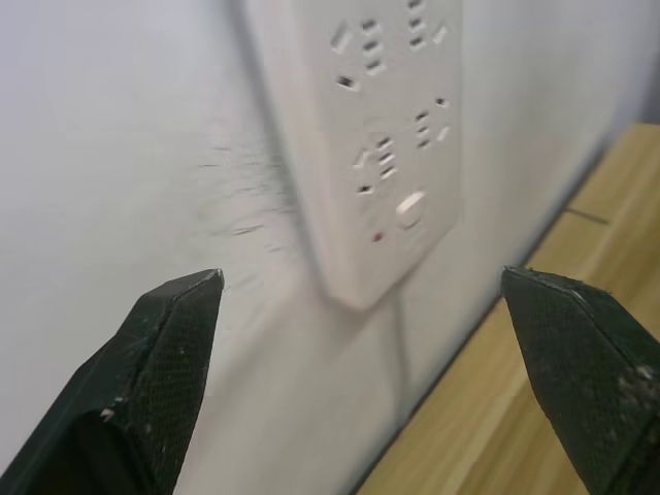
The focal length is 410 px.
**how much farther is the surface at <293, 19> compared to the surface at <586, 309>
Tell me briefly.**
Around 1.4 inches deeper.

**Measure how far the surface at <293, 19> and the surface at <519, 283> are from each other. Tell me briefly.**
It comes to 3.4 inches.

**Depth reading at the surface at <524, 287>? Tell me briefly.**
Approximately 3.6 inches.

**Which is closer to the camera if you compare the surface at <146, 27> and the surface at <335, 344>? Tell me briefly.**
It's the surface at <146, 27>.

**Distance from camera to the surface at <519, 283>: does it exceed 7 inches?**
nope

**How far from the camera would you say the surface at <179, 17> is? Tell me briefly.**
Around 4.0 inches.

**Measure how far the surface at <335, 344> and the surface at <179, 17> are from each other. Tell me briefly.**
Roughly 5.9 inches in a straight line.

